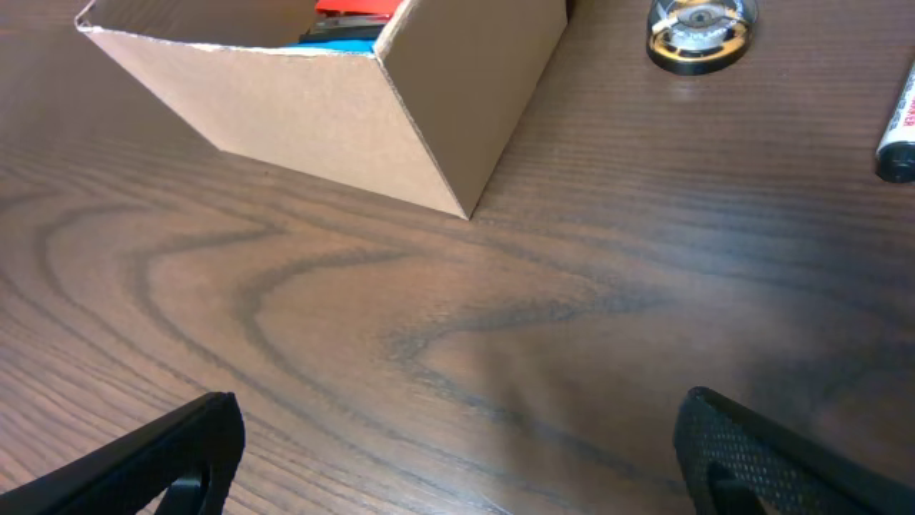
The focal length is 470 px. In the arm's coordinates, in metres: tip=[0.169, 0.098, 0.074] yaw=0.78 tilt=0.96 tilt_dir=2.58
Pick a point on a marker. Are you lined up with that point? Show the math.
Marker: pixel (897, 145)
Where the gripper would land if lowered straight down: (528, 461)
Offset right in the image ≈ 0.142 m
Offset up in the image ≈ 0.101 m
Image right, in the arm's axes = (cos(yaw), sin(yaw)) = (cos(0.78), sin(0.78)) = (0.711, 0.703)
Image up, in the arm's axes = (-sin(yaw), cos(yaw)) = (-0.703, 0.711)
Move = offset right × image right + offset up × image up = 0.142 × (0.711, 0.703) + 0.101 × (-0.703, 0.711) = (0.030, 0.172) m
Target = tip + move = (0.169, 0.098) + (0.030, 0.172) = (0.199, 0.270) m
Length of the move = √(0.030² + 0.172²) = 0.175 m
Lined up (within 0.02 m)? 0.175 ≥ 0.02, so no
